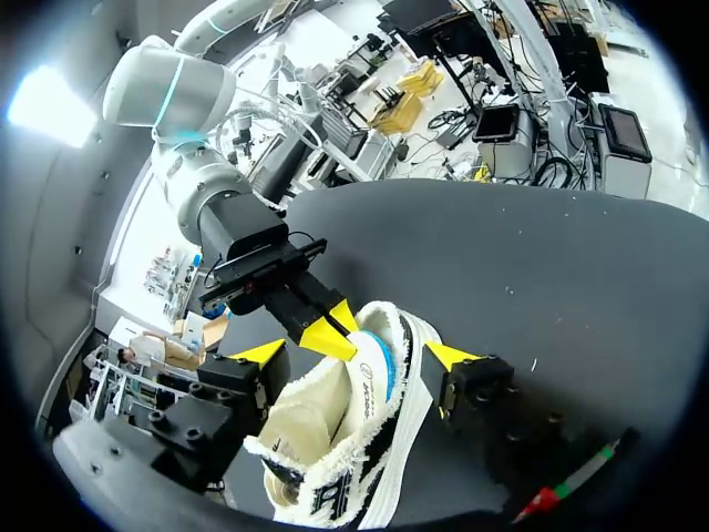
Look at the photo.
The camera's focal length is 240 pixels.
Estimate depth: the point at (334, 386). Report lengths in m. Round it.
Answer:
Roughly 0.16m.
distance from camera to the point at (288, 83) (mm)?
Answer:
Roughly 1270mm.
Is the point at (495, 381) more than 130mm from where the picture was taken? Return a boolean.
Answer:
False
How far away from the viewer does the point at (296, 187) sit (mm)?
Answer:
Roughly 2212mm.
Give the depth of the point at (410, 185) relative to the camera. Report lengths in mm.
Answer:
Roughly 284mm.
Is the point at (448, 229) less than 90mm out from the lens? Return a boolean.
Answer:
False
